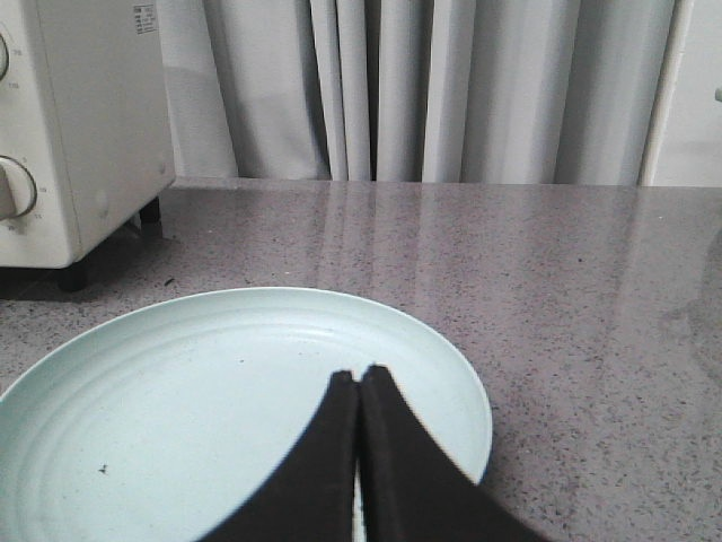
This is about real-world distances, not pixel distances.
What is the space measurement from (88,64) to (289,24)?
1.060 ft

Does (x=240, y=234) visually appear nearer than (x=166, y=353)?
No

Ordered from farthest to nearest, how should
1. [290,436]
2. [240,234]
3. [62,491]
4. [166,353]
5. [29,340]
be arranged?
1. [240,234]
2. [29,340]
3. [166,353]
4. [290,436]
5. [62,491]

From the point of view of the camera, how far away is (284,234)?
0.489 m

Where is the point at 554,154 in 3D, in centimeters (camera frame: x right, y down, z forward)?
(23.5, -13.0, 69.1)

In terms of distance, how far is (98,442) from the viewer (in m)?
0.235

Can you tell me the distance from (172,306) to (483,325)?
18.4 centimetres

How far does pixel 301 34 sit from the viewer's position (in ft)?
2.071

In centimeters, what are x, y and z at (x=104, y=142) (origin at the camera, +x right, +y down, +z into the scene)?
(-17.6, -7.8, 37.5)

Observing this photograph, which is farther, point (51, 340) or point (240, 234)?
point (240, 234)

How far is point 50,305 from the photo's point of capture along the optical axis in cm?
35.5

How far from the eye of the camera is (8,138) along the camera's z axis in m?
0.312

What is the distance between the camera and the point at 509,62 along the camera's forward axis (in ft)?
2.126

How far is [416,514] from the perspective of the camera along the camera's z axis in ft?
0.213

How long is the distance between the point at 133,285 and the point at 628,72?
0.564 metres

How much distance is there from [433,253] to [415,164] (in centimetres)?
26.0

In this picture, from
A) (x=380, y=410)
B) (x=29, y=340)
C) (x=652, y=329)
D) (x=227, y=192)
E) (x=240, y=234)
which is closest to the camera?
(x=380, y=410)

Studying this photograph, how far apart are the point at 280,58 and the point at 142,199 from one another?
0.285m

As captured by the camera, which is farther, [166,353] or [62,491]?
[166,353]

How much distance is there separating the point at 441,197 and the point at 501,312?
0.864ft

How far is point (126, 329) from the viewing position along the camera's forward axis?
28.7cm

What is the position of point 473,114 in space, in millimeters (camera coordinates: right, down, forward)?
(132, -176, 677)

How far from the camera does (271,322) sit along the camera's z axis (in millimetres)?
315
